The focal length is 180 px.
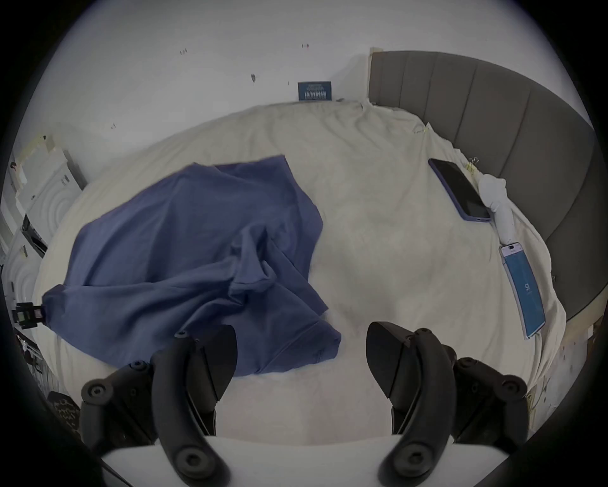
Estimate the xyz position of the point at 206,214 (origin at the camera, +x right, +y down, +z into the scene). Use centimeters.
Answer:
(-13.8, -4.2, 22.8)

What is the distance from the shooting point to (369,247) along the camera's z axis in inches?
7.51

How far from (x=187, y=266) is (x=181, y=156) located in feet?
1.34

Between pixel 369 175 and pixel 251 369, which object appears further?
pixel 369 175

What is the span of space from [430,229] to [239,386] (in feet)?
0.90

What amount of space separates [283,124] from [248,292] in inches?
19.26

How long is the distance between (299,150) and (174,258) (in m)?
0.29

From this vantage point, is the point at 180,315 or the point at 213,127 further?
the point at 213,127

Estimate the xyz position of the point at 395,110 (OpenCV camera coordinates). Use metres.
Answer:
(0.315, -0.460, 0.456)

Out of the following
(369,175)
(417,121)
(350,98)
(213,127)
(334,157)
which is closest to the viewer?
(369,175)

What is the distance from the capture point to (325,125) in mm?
414

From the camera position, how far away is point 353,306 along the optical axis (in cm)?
15.5

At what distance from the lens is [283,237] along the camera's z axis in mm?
195

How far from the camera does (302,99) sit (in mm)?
764

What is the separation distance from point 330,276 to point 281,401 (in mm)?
124

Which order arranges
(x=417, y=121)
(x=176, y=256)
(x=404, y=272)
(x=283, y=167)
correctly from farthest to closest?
1. (x=417, y=121)
2. (x=283, y=167)
3. (x=176, y=256)
4. (x=404, y=272)

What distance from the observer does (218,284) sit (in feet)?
0.44

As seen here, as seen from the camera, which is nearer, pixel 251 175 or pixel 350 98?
pixel 251 175

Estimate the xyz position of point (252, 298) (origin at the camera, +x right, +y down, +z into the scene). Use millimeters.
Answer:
(-41, 44, 136)

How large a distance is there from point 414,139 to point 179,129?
1.15 meters

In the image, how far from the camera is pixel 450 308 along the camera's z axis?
0.459 ft

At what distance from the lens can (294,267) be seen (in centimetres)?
16.7

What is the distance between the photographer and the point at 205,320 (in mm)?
117
